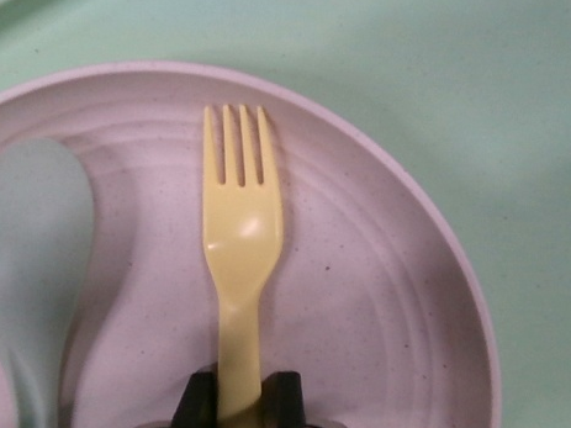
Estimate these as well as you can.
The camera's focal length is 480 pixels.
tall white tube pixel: No tall white tube in view
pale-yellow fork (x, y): (242, 222)
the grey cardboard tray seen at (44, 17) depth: Not in this picture
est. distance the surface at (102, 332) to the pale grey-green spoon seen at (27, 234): 43 mm
